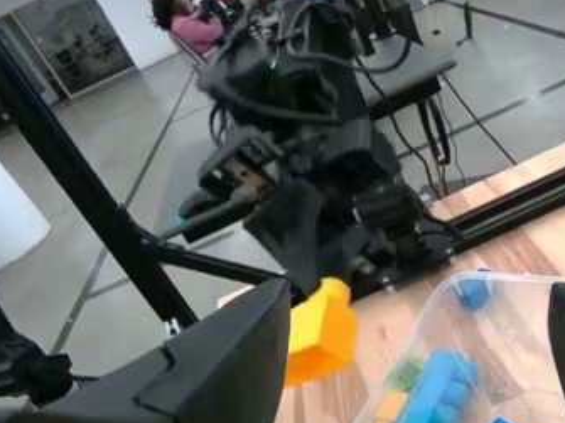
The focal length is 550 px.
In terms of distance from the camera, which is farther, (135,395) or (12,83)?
(12,83)

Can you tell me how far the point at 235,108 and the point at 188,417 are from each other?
0.402 metres

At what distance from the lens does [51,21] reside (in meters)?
5.866

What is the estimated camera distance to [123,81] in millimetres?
6277

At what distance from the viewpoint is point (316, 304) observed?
14.57 inches

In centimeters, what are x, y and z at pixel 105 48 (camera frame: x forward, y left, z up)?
(602.7, 180.3, 170.1)

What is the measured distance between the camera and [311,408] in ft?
2.366

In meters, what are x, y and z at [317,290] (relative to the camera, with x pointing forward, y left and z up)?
(0.385, -0.026, -0.055)

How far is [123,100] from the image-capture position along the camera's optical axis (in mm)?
5908

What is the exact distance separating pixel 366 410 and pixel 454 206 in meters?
0.542

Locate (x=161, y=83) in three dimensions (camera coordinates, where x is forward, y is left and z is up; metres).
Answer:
(5.948, 1.229, 1.332)

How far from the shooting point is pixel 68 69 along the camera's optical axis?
6.053 metres

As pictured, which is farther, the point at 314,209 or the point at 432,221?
the point at 432,221

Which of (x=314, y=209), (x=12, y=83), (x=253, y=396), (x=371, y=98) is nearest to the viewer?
(x=253, y=396)

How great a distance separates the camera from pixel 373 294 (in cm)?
86.1

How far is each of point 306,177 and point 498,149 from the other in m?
2.639

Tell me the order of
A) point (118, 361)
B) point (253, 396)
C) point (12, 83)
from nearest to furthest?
point (253, 396) → point (12, 83) → point (118, 361)

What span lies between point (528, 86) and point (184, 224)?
2.707 metres

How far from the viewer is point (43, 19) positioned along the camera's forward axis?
5.847 metres

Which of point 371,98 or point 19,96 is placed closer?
point 19,96

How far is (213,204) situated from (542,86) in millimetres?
2611

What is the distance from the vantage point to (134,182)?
4244 millimetres

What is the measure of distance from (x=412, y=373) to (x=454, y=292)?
0.334 ft
